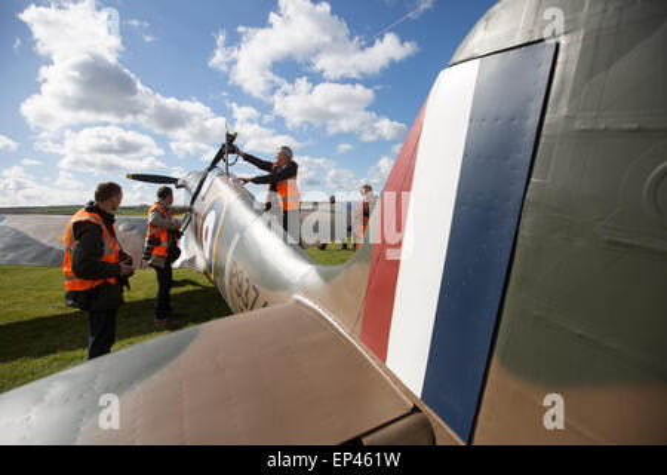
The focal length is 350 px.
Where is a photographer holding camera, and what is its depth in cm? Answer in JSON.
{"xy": [97, 266], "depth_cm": 321.5}
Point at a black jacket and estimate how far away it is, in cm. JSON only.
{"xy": [94, 266], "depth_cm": 320.2}
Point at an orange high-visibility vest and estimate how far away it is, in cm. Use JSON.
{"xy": [105, 259], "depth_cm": 342.7}
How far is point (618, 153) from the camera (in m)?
1.352
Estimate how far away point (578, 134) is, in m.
1.433
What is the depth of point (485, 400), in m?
1.632
